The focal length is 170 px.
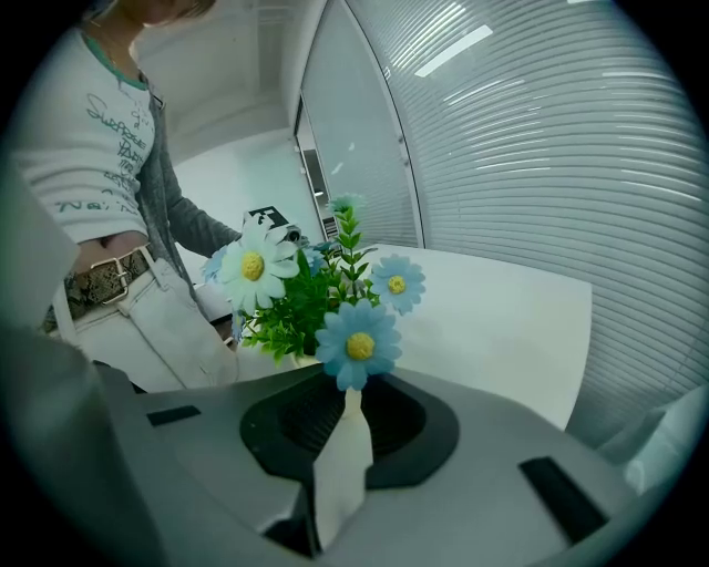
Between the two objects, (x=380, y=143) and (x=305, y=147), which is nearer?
(x=380, y=143)

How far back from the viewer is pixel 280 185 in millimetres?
2066

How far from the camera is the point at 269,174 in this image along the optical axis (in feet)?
6.448

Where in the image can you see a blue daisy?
(361,344)

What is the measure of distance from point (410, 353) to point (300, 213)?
98.88 inches

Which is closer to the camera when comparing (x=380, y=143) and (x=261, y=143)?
(x=380, y=143)

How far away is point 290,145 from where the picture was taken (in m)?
1.923

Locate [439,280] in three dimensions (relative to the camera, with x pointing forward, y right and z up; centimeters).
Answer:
(32.0, 17.3, 0.4)

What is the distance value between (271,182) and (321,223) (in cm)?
93.6

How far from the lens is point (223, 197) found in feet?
6.041

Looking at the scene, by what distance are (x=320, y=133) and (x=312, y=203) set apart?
1.226 m

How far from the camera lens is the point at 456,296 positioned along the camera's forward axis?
259mm

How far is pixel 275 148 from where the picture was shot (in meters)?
1.869

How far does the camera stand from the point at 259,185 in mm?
1966

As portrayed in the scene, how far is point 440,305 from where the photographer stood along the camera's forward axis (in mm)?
251

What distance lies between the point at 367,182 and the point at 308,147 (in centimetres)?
195.4

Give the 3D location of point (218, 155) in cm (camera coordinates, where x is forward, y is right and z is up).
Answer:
(162.4, -190.4, 179.2)

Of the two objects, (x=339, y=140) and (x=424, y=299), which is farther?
(x=339, y=140)
